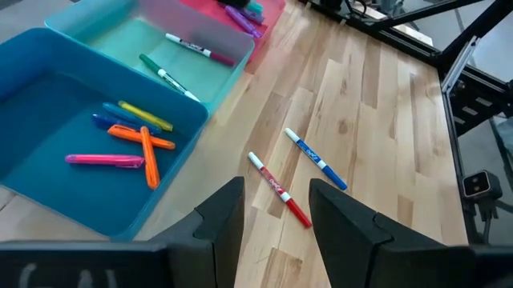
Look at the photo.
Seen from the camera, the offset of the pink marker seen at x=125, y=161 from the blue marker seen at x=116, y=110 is 3.0 cm right, 6.8 cm down and 3.4 cm back.
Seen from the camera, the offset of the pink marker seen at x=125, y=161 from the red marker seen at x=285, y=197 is 20.7 cm left, 5.4 cm up and 4.4 cm back.
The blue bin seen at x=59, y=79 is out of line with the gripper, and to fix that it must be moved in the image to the right.
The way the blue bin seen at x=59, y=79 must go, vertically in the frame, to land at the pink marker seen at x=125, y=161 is down.
